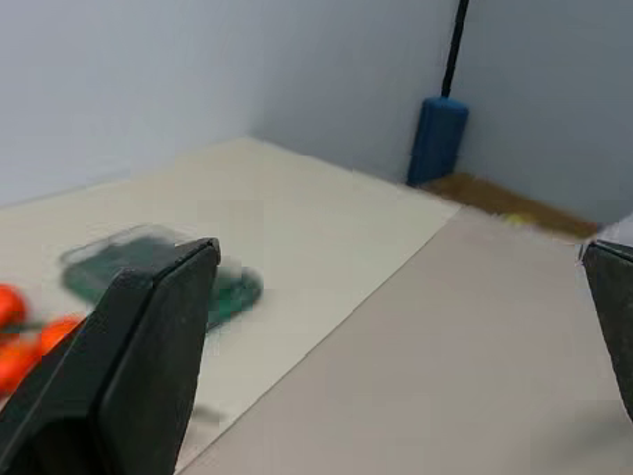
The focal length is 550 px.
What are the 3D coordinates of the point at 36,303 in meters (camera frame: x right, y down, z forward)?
(-0.230, 0.054, 0.465)

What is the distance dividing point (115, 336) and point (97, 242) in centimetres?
52.7

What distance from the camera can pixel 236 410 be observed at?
38.3cm

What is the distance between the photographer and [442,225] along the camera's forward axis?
723 millimetres

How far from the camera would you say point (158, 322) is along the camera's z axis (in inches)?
3.03

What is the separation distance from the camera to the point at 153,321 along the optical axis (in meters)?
0.07

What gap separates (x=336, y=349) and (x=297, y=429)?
0.323 feet

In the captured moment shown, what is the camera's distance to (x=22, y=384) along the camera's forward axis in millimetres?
65

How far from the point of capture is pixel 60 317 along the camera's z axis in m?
0.45

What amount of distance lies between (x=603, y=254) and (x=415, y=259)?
53.6cm

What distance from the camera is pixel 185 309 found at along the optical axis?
0.09 metres

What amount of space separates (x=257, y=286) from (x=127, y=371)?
45.6cm

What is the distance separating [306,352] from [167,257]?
14.69 inches

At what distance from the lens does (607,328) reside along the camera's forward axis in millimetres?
94

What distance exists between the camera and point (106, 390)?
2.49 inches

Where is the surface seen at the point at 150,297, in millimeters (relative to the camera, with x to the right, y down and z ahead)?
(-22, 8, 76)

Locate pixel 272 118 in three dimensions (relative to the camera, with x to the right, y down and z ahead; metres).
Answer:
(-0.075, -0.208, 0.958)
